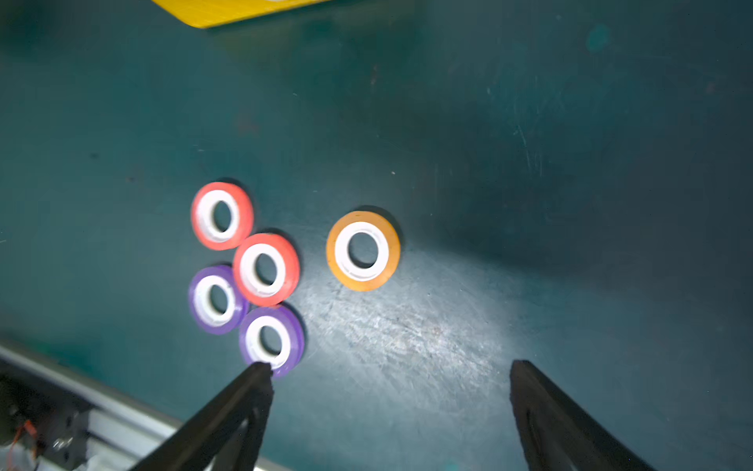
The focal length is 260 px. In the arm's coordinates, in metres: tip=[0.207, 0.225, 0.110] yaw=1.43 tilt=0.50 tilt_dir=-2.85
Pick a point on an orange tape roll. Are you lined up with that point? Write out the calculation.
Orange tape roll: at (359, 278)
Going straight down, the gripper lands at: (414, 304)
Error right in the image ≈ -0.041 m
Error up in the image ≈ 0.016 m
Image right, in the arm's axes = (cos(yaw), sin(yaw)) = (cos(1.43), sin(1.43)) = (0.140, 0.990)
Image up, in the arm's axes = (-sin(yaw), cos(yaw)) = (-0.990, 0.140)
Move = error right × image right + error up × image up = -0.041 × (0.140, 0.990) + 0.016 × (-0.990, 0.140) = (-0.022, -0.038) m
Target = tip + move = (0.207, 0.225) + (-0.022, -0.038) = (0.185, 0.187) m
Distance to move = √((-0.022)² + (-0.038)²) = 0.044 m
Lined up (within 0.02 m)? 0.044 ≥ 0.02, so no
